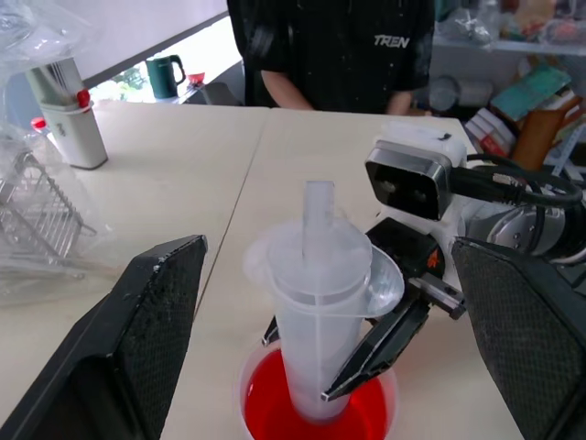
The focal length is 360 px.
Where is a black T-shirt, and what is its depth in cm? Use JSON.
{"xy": [351, 52], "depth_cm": 86.0}
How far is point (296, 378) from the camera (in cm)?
19.0
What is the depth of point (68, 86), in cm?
48.2
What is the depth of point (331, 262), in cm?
13.8
